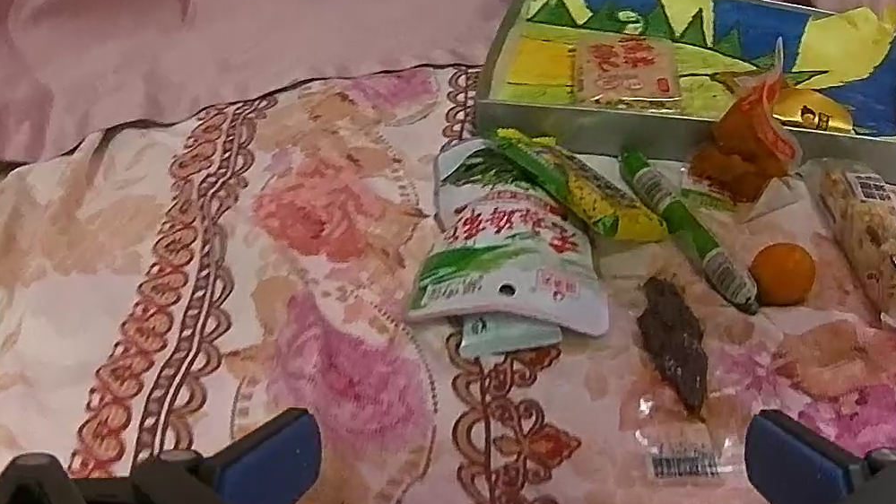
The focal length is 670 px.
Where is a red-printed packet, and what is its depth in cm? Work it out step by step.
Pixel: (626, 69)
Endpoints: (574, 73), (676, 73)
Apparent span = 676 − 574 = 102 px
Real span ≈ 7.5 cm
Distance from the camera = focal length × real span ÷ apparent span = 670 × 7.5 ÷ 102 = 49.3 cm
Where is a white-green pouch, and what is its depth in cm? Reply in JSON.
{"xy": [508, 260], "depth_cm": 30.4}
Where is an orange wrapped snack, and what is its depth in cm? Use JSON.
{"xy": [745, 157], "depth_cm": 37.0}
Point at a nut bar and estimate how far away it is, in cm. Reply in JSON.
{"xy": [884, 251], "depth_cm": 31.0}
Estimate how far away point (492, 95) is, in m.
0.445
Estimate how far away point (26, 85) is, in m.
0.406
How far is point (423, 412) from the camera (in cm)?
25.9
